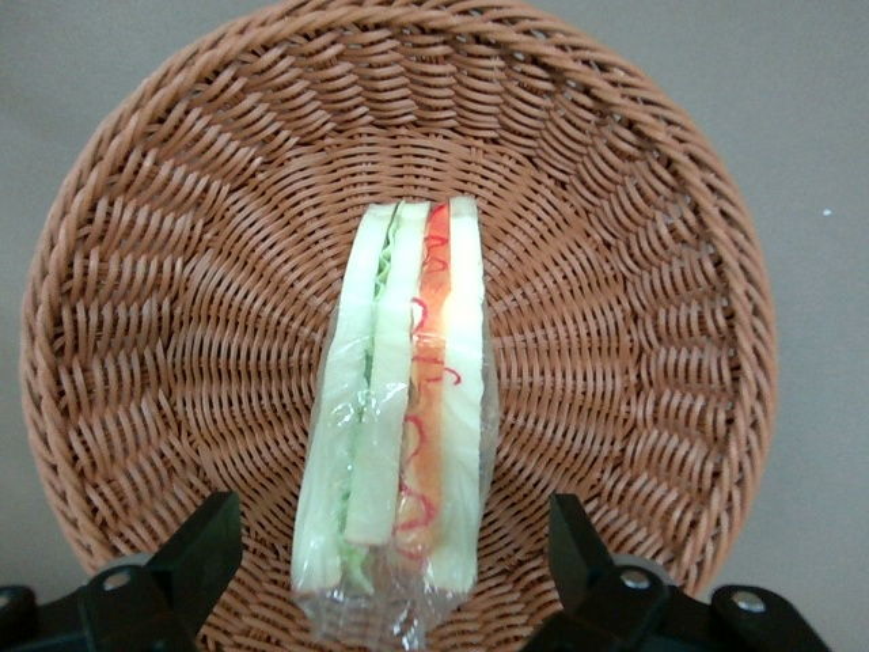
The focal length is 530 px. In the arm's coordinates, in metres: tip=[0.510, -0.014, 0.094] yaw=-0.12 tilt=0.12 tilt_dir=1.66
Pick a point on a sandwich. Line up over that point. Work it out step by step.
Sandwich: at (405, 409)
Going straight down, the gripper lands at: (399, 501)
Gap right in the image ≈ 0.003 m
Gap up in the image ≈ 0.031 m
Image right, in the arm's axes = (cos(yaw), sin(yaw)) = (cos(-0.12), sin(-0.12)) = (0.993, -0.120)
Image up, in the arm's axes = (-sin(yaw), cos(yaw)) = (0.120, 0.993)
Move = gap right * image right + gap up * image up = 0.003 * (0.993, -0.120) + 0.031 * (0.120, 0.993) = (0.007, 0.030) m
Goal = tip + move = (0.510, -0.014) + (0.007, 0.030) = (0.517, 0.016) m
Length of the move = sqrt(0.007^2 + 0.030^2) = 0.031 m
Lined up before moving (within 0.02 m)? 0.031 >= 0.02, so no
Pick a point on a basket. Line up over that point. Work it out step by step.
Basket: at (163, 338)
Going straight down, the gripper lands at: (399, 501)
Gap right in the image ≈ -0.118 m
Gap up in the image ≈ 0.046 m
Image right, in the arm's axes = (cos(yaw), sin(yaw)) = (cos(-0.12), sin(-0.12)) = (0.993, -0.120)
Image up, in the arm's axes = (-sin(yaw), cos(yaw)) = (0.120, 0.993)
Move = gap right * image right + gap up * image up = -0.118 * (0.993, -0.120) + 0.046 * (0.120, 0.993) = (-0.112, 0.060) m
Goal = tip + move = (0.510, -0.014) + (-0.112, 0.060) = (0.398, 0.046) m
Length of the move = sqrt((-0.112)^2 + 0.060^2) = 0.127 m
Lined up before moving (within 0.02 m)? 0.127 >= 0.02, so no
